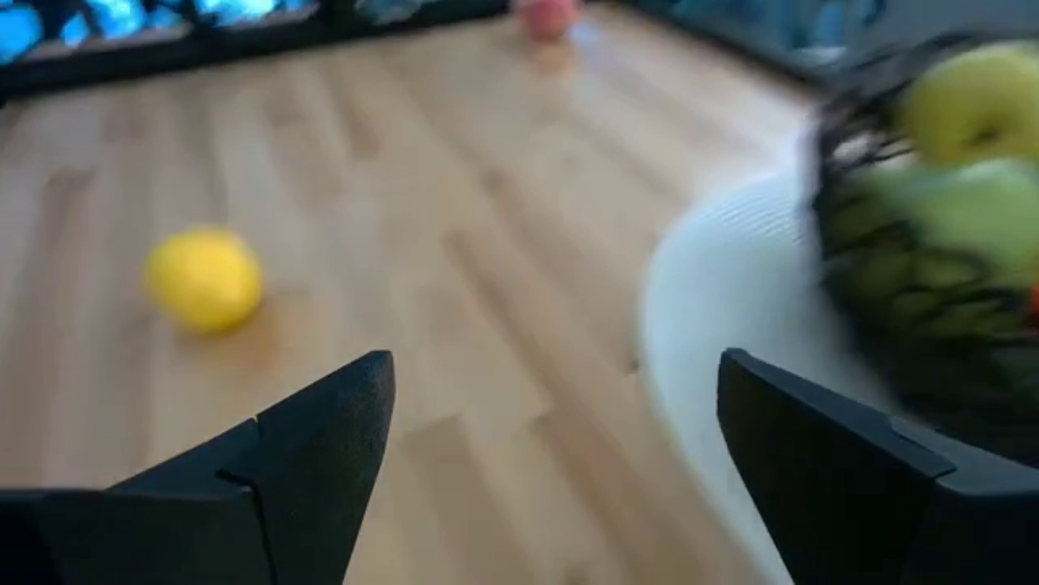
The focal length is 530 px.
Is the right half of the image free of the lemon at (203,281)?
yes

In a 1x2 grid whose cells are indexed by increasing x, which cell contains the lemon, column 1 or column 0?
column 0

